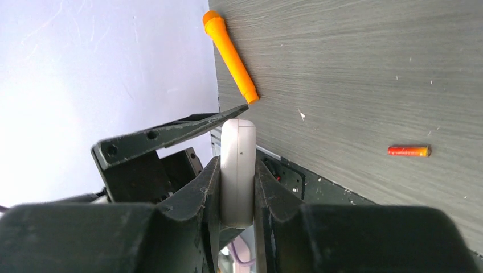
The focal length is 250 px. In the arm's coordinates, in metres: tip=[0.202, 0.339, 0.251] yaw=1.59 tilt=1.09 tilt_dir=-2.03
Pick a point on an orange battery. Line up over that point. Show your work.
Orange battery: at (408, 151)
Where the gripper would land: (434, 104)
Offset right in the image ≈ -0.006 m
Offset up in the image ≈ -0.058 m
Image right, in the arm's axes = (cos(yaw), sin(yaw)) = (cos(1.59), sin(1.59)) = (-0.019, 1.000)
Image up, in the arm's axes = (-sin(yaw), cos(yaw)) = (-1.000, -0.019)
Move = offset right × image right + offset up × image up = -0.006 × (-0.019, 1.000) + (-0.058) × (-1.000, -0.019) = (0.058, -0.005) m
Goal = tip + move = (0.202, 0.339) + (0.058, -0.005) = (0.260, 0.334) m
Length of the move = √(0.058² + (-0.005)²) = 0.058 m
Lined up before moving (within 0.02 m)? 0.058 ≥ 0.02, so no
